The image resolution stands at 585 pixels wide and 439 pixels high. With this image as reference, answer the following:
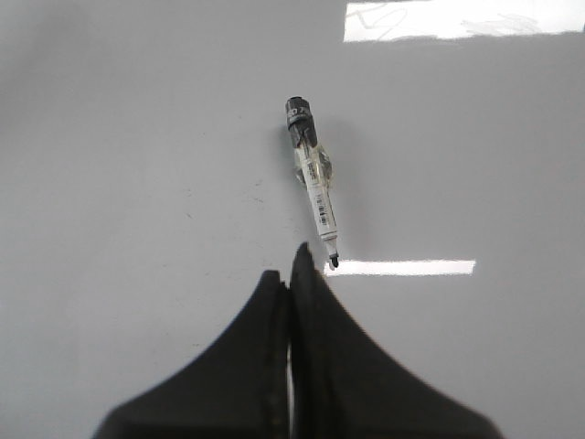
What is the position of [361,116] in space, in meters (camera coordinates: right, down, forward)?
(0.058, -0.071, 0.381)

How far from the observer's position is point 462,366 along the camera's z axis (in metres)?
0.338

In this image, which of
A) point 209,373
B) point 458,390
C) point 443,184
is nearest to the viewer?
point 209,373

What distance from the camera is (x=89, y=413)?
33.0 centimetres

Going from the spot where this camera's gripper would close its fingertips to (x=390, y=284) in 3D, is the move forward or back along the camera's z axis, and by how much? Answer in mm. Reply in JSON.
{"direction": "forward", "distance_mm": 234}

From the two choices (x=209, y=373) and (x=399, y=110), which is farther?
(x=399, y=110)

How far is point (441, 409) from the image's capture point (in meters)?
0.057

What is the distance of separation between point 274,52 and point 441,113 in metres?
0.152

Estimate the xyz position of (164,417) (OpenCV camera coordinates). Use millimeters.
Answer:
(-15, 25, 53)

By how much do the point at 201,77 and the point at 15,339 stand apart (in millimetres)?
251

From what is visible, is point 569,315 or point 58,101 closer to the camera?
point 569,315

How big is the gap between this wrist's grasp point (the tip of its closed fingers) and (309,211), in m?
0.248

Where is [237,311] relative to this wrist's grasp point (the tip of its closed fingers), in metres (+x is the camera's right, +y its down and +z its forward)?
(-0.043, 0.052, 0.230)

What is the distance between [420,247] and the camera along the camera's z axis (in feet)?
1.171

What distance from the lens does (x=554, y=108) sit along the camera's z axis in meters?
0.383

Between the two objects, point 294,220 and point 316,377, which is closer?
point 316,377

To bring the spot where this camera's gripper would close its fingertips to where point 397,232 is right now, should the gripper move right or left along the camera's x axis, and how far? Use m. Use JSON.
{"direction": "right", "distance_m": 0.083}

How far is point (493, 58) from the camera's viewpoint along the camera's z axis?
0.393 metres

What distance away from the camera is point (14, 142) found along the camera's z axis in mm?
374

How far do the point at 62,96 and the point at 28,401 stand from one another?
9.45 inches

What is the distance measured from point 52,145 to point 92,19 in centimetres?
11.8

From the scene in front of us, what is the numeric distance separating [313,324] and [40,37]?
415 millimetres

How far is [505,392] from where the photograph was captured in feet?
1.095

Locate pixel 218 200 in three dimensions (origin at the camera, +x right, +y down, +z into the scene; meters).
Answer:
(-0.061, 0.000, 0.365)

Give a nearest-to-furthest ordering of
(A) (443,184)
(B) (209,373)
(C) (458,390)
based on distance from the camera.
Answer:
(B) (209,373) → (C) (458,390) → (A) (443,184)

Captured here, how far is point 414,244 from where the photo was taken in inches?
14.07

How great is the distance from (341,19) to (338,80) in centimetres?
5.8
